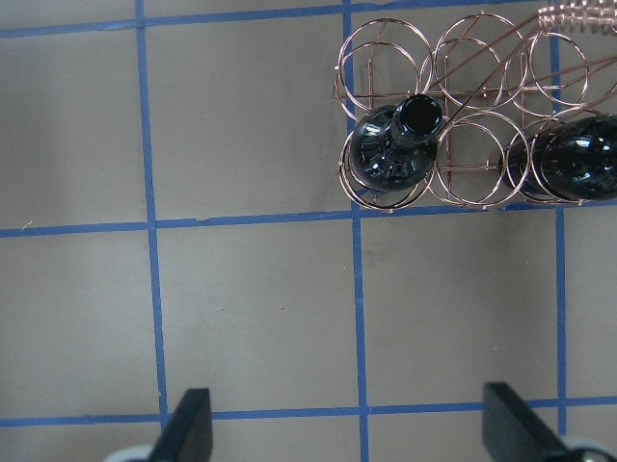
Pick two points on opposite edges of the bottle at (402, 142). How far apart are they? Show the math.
Physical size ≈ 6.9 cm
Edges: (352, 135), (437, 148)
Size in pixels = √((437 - 352)² + (148 - 135)²) = 86 px
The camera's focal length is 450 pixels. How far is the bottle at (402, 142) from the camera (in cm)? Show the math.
Distance = focal length × physical size / size in pixels = 450 × 6.9 / 86 = 36.1 cm
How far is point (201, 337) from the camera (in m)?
0.540
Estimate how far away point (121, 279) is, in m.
0.538
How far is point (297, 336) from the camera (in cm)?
53.6
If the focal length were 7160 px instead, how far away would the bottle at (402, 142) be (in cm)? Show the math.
Distance = focal length × physical size / size in pixels = 7160 × 6.9 / 86 = 574.5 cm
